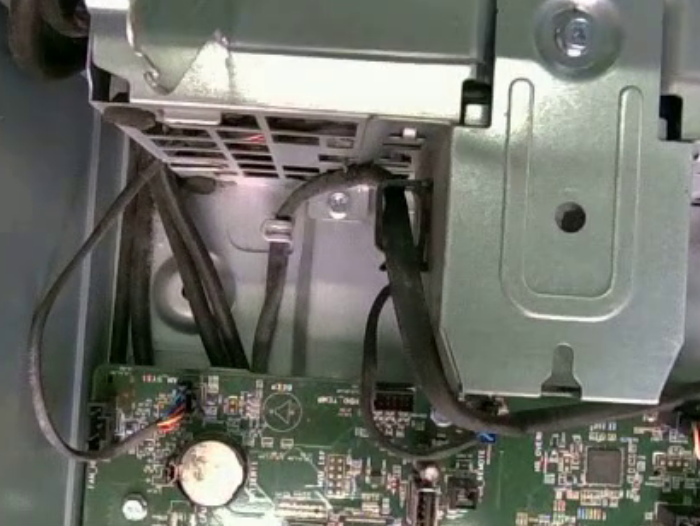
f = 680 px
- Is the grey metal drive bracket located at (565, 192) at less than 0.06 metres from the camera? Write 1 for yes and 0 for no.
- 0
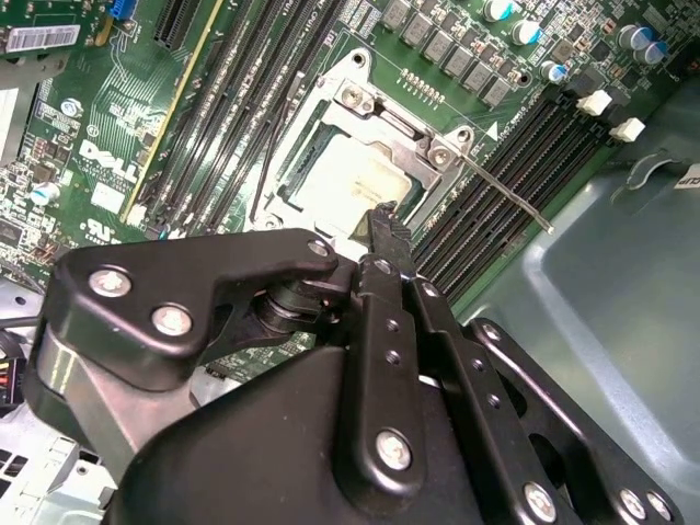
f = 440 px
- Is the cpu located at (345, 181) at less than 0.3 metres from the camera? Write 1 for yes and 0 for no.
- 1
